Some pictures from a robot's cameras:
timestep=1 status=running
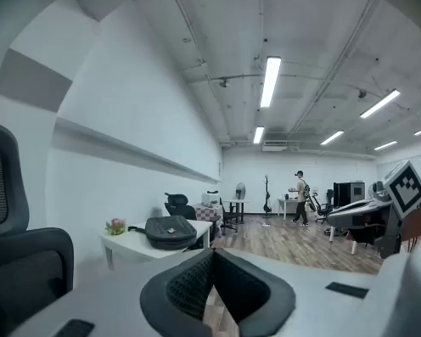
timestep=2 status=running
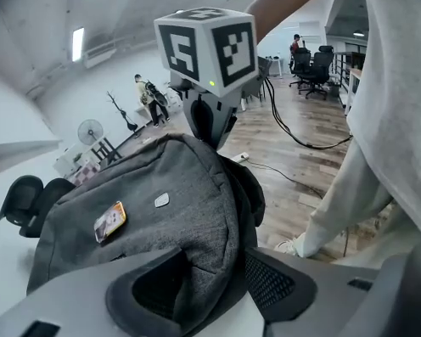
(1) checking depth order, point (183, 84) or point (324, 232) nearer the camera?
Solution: Point (183, 84)
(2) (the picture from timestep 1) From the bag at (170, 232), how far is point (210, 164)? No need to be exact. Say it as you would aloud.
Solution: Three hundred fourteen centimetres
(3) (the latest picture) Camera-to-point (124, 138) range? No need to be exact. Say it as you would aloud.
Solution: Three hundred eighty-eight centimetres
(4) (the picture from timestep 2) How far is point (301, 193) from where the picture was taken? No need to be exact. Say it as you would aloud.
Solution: Ninety centimetres
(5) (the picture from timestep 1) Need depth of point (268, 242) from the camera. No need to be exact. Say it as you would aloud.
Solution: Two hundred twenty-four centimetres
